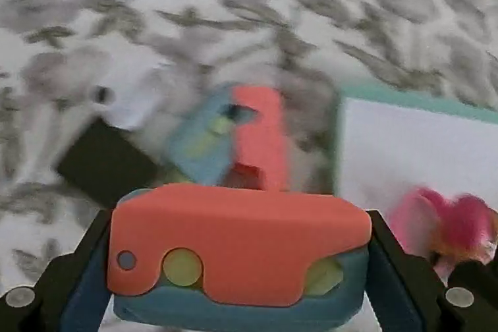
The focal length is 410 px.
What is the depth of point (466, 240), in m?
0.20
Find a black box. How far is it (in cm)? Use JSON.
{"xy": [105, 164], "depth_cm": 21.5}
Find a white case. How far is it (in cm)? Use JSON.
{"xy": [132, 97], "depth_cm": 25.6}
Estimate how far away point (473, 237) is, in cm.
19.7
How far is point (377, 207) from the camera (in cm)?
25.2
